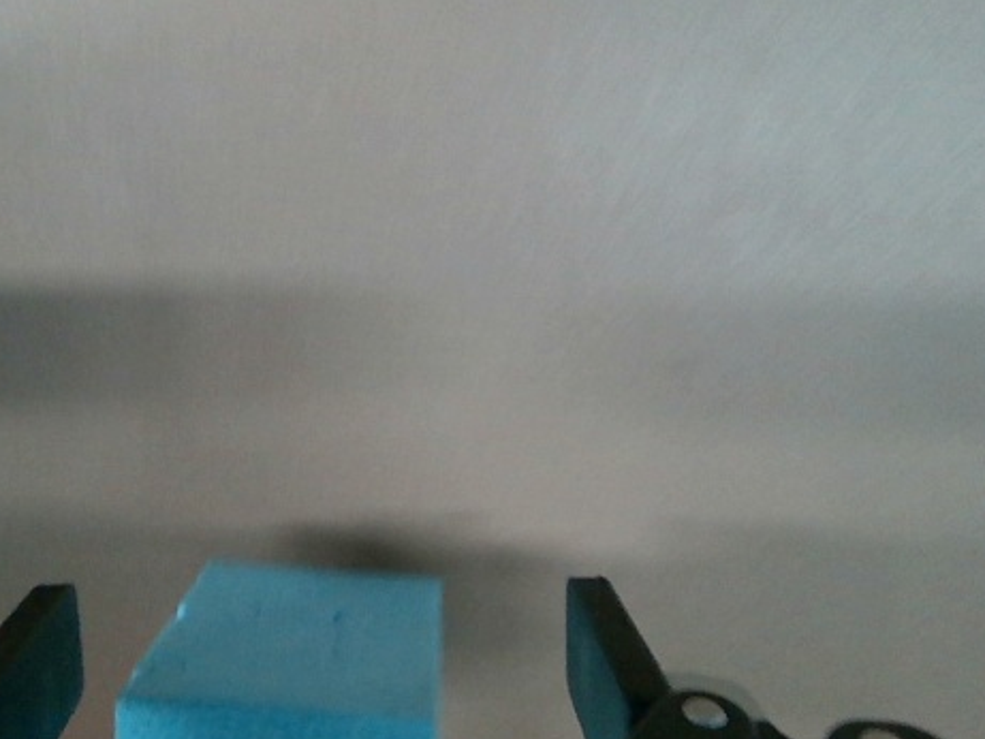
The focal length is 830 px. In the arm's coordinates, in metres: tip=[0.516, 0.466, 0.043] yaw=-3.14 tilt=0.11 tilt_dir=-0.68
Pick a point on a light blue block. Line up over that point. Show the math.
Light blue block: pixel (285, 682)
Where the gripper would land: (352, 518)
Offset right in the image ≈ -0.006 m
Offset up in the image ≈ -0.012 m
Image right, in the arm's axes = (cos(yaw), sin(yaw)) = (cos(-3.14), sin(-3.14)) = (-1.000, -0.002)
Image up, in the arm's axes = (-sin(yaw), cos(yaw)) = (0.002, -1.000)
Move = offset right · image right + offset up · image up = -0.006 · (-1.000, -0.002) + (-0.012) · (0.002, -1.000) = (0.006, 0.012) m
Goal = tip + move = (0.516, 0.466) + (0.006, 0.012) = (0.522, 0.478) m
Distance to move = √(0.006² + 0.012²) = 0.013 m
Already lined up (within 0.02 m)? 0.013 < 0.02, so yes
